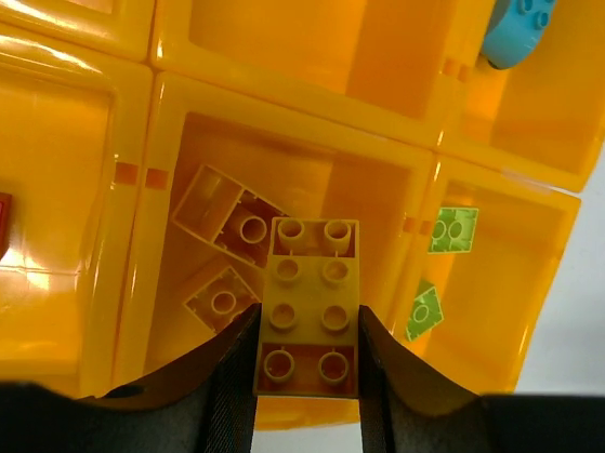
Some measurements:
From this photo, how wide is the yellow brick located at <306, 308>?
3.1 centimetres
